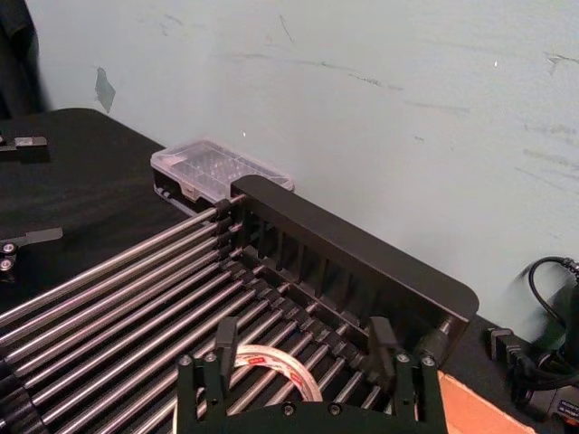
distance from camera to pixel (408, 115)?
The camera is 29.5 cm from pixel (408, 115).
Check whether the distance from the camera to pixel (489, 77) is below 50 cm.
Yes
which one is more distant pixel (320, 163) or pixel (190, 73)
Pixel (190, 73) sits farther back.
